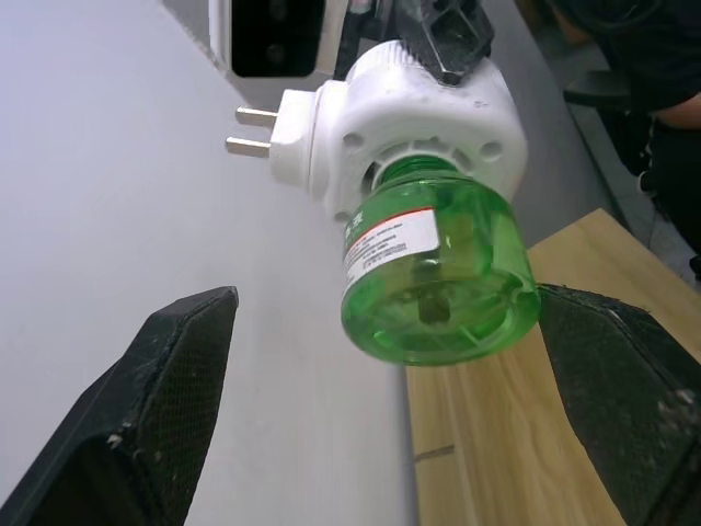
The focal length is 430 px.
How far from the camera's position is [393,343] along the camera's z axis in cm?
10.4

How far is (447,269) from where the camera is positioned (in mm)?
85

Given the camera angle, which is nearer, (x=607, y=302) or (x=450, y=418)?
(x=607, y=302)

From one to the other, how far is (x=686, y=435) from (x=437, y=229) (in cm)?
5.2

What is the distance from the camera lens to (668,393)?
0.06 metres

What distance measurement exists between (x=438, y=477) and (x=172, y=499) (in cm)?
41.6

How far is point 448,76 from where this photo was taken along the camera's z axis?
0.10 metres

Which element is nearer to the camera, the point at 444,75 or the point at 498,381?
the point at 444,75

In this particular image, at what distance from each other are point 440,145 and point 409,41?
30 millimetres

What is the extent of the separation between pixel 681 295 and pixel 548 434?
15.6 centimetres

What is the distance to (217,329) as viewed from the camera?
3.47 inches

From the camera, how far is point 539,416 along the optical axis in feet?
1.27

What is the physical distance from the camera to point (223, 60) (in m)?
0.16

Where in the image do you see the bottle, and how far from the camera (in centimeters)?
(438, 274), 8.6 centimeters

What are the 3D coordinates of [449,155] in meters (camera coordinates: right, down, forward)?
(0.025, -0.027, 0.109)

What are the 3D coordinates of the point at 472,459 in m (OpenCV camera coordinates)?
(0.118, 0.189, 0.409)

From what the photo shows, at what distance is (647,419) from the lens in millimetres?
64

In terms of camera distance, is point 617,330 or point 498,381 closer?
point 617,330
